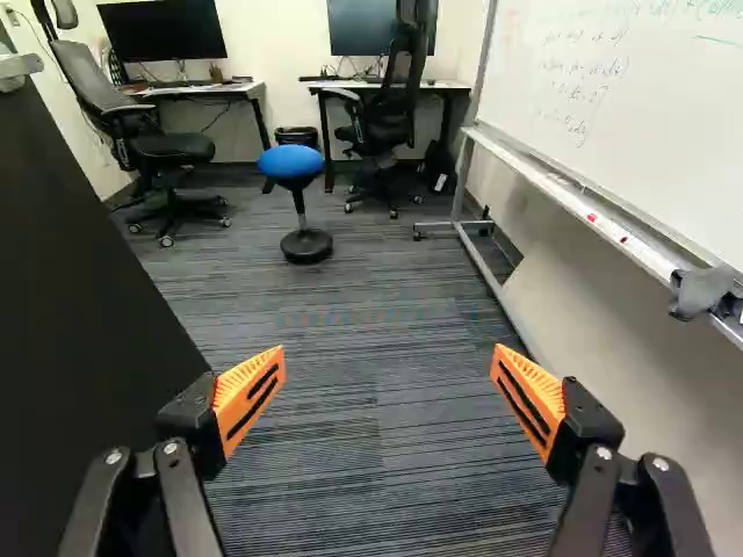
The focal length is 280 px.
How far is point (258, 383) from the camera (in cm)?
15.6
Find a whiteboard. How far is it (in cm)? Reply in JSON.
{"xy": [622, 89], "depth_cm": 64.7}
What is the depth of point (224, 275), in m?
1.582
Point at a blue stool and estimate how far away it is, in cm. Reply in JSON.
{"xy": [293, 167], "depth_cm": 130.5}
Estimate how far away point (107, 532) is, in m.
0.079
